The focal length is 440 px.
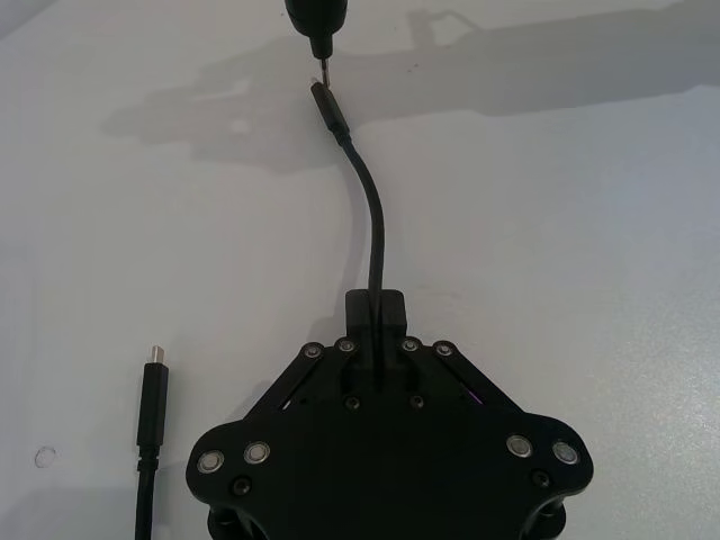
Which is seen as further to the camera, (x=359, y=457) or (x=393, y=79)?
(x=393, y=79)

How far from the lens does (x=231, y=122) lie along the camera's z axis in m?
0.251

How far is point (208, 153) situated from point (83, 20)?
0.582 ft

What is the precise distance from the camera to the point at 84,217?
0.785 feet

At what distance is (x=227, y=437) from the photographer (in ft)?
0.350

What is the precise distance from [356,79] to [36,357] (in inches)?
8.49

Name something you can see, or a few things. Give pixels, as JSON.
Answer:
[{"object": "cable", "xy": [374, 241]}]

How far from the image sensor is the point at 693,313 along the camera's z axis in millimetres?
167

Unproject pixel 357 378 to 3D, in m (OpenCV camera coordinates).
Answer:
(-0.001, 0.035, 0.145)

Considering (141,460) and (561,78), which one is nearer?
(141,460)

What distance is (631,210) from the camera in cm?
19.0

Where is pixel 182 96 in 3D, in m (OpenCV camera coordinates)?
(-0.107, -0.107, 0.267)

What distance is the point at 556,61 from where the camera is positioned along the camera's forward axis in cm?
23.3

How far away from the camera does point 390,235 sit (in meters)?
0.203

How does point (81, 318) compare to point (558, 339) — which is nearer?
point (558, 339)

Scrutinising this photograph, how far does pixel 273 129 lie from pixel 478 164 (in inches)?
4.42

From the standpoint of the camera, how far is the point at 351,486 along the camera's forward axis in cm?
9.4
